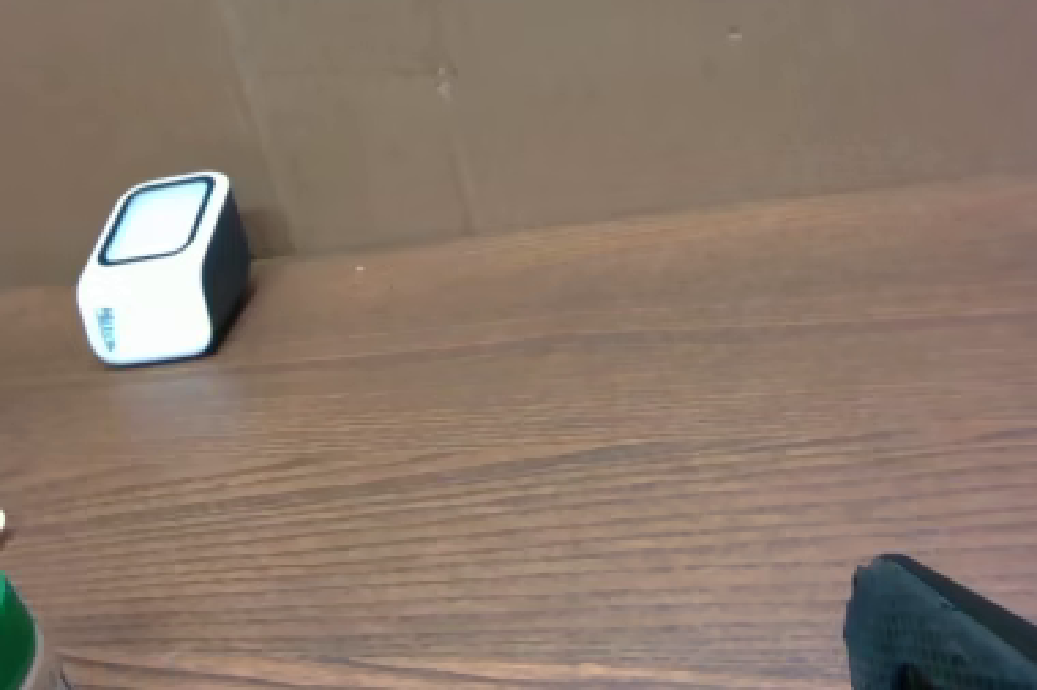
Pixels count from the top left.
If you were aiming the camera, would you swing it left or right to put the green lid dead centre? left
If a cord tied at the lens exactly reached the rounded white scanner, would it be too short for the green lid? no
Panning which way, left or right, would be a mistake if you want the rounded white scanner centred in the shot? right
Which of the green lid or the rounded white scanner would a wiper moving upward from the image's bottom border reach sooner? the green lid
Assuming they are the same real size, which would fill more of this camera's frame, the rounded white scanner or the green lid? the green lid
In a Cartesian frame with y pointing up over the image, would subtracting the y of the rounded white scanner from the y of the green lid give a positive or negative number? negative
